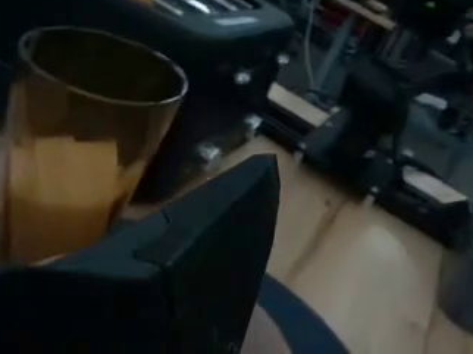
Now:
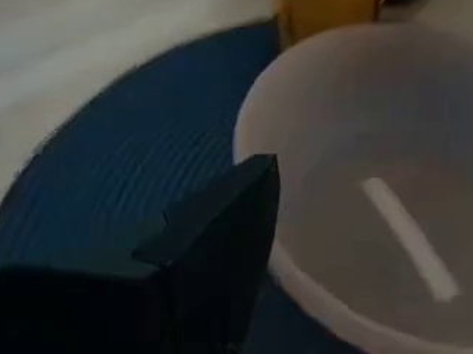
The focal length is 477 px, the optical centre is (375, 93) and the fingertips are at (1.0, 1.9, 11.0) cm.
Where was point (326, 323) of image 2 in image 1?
out of view
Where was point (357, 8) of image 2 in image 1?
[88, 229]
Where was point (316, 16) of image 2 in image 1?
[38, 233]
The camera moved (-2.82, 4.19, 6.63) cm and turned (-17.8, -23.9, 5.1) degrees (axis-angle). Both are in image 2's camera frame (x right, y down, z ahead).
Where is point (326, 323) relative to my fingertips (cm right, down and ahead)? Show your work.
Same point in image 1: out of view, so can't triangulate
Depth ~ 15.5 cm
Right of the camera = (x - centre x) * depth / focal length = (326 - 375) * 15.5 / 477 = -1.6 cm
Down from the camera = (y - centre y) * depth / focal length = (323 - 93) * 15.5 / 477 = 7.5 cm
From the fingertips = (right, down, depth) - fingertips = (-1.6, 7.5, 15.5) - (1.0, 1.9, 11.0) = (-2.6, 5.6, 4.5) cm
Between the fingers? no
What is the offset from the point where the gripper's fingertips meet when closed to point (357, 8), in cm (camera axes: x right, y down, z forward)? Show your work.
Same point in image 1: (88, 229)
Lens distortion: small
With the camera's turn undone = (88, 229) rotated by (17.8, 23.9, -5.1) degrees = (327, 81)
Parallax in y = 81 - 8 = 73 px
Pixels from centre = 81 - 93 = -12 px
Depth = (focal length * move down - pixels from centre * move ahead) / parallax = (477 * 4.19 - (-12) * 6.63) / 73 = (1998.63 - (-79.56)) / 73 = 2078.19 / 73 = 28.5 cm
Right of the camera = (x - centre x) * depth / focal length = (357 - 375) * 28.5 / 477 = -1.1 cm
Down from the camera = (y - centre y) * depth / focal length = (8 - 93) * 28.5 / 477 = -5.1 cm
From the fingertips = (right, down, depth) - fingertips = (-1.1, -5.1, 28.5) - (1.0, 1.9, 11.0) = (-2.1, -7.0, 17.5) cm
Between the fingers? no
